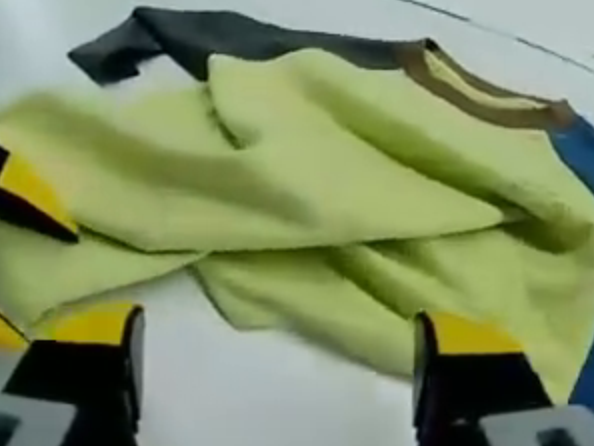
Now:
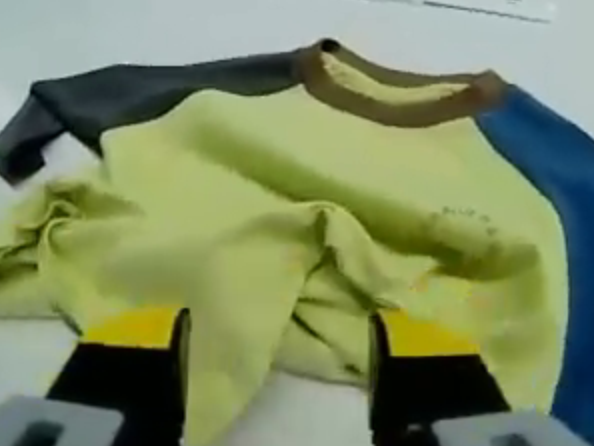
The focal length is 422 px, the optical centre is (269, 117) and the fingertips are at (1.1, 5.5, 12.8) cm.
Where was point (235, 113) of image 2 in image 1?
[337, 74]
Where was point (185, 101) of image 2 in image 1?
[291, 53]
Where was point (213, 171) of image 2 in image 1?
[311, 112]
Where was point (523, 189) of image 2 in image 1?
[583, 192]
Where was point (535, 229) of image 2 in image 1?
[592, 216]
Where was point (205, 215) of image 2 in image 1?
[300, 144]
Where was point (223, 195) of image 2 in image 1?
[319, 133]
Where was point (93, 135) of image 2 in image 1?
[197, 58]
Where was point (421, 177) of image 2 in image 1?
[500, 160]
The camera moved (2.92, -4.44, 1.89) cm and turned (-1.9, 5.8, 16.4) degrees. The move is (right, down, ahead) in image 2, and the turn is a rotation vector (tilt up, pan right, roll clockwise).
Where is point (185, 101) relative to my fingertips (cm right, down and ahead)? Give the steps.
In image 1: (291, 53)
Lens distortion: small
Corrected for the turn = (291, 53) rotated by (1.9, -5.8, -16.4) degrees = (228, 41)
Disparity in y = 41 - 101 = -60 px
Pixels from centre = 41 - 117 = -76 px
Depth = (focal length * move down - pixels from centre * move ahead) / disparity = (422 * (-4.44) - (-76) * 1.89) / (-60) = (-1873.68 - (-143.64)) / (-60) = -1730.04 / (-60) = 28.8 cm
Right of the camera = (x - centre x) * depth / focal length = (185 - 269) * 28.8 / 422 = -5.7 cm
Down from the camera = (y - centre y) * depth / focal length = (101 - 117) * 28.8 / 422 = -1.1 cm
Offset = (right, down, depth) - fingertips = (-5.7, -1.1, 28.8) - (1.1, 5.5, 12.8) = (-6.8, -6.6, 16.0) cm
Would the fingertips close on that exact spot? no
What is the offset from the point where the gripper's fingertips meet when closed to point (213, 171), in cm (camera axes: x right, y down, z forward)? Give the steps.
In image 1: (311, 112)
Lens distortion: small
Corrected for the turn = (311, 112) rotated by (1.9, -5.8, -16.4) degrees = (264, 93)
Disparity in y = 93 - 171 = -78 px
Pixels from centre = 93 - 117 = -24 px
Depth = (focal length * move down - pixels from centre * move ahead) / disparity = (422 * (-4.44) - (-24) * 1.89) / (-78) = (-1873.68 - (-45.36)) / (-78) = -1828.32 / (-78) = 23.4 cm
Right of the camera = (x - centre x) * depth / focal length = (213 - 269) * 23.4 / 422 = -3.1 cm
Down from the camera = (y - centre y) * depth / focal length = (171 - 117) * 23.4 / 422 = 3.0 cm
Offset = (right, down, depth) - fingertips = (-3.1, 3.0, 23.4) - (1.1, 5.5, 12.8) = (-4.2, -2.5, 10.6) cm
Would the fingertips close on that exact spot? no
